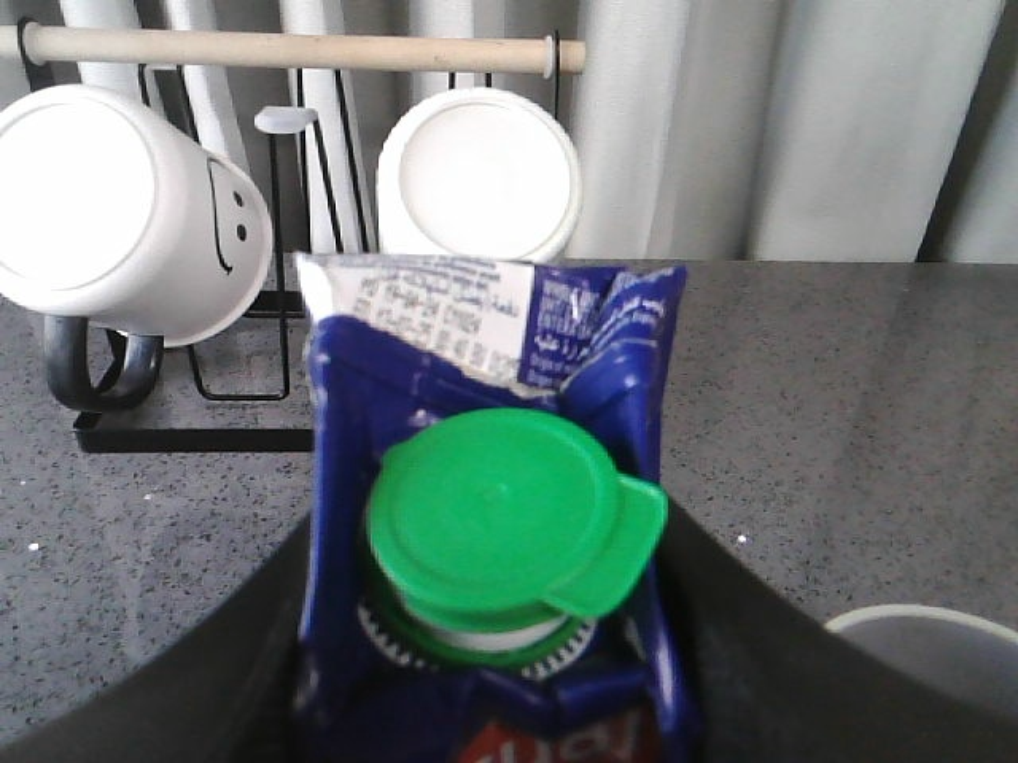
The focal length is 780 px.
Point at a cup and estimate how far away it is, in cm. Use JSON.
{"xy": [135, 231], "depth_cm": 26.7}
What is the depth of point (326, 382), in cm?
9.1
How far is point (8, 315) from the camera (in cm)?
46.9
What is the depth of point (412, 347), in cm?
9.9
